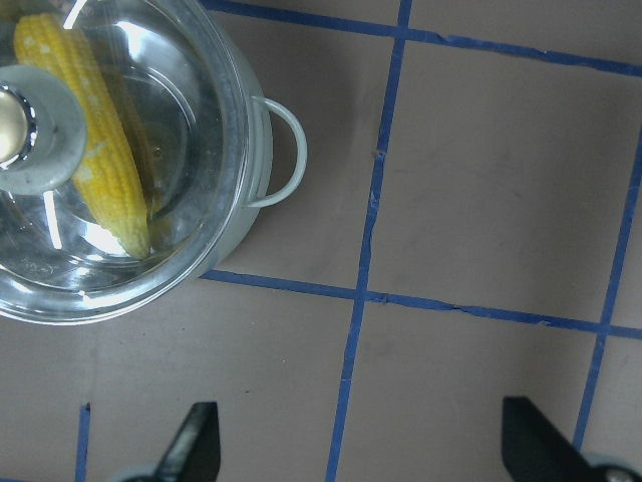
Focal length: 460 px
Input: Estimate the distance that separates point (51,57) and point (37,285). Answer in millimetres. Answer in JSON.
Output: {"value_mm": 156}
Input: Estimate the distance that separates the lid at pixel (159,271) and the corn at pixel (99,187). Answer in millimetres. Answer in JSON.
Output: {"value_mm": 84}
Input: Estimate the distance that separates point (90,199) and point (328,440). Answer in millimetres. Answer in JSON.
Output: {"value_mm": 307}
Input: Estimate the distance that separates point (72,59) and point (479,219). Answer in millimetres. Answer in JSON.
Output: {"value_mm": 352}
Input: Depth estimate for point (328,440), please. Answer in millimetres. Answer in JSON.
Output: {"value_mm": 452}
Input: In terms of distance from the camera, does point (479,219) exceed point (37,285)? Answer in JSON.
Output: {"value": true}
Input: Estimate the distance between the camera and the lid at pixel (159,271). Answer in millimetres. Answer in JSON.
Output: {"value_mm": 303}
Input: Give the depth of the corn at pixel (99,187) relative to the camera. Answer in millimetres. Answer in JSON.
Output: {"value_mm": 331}
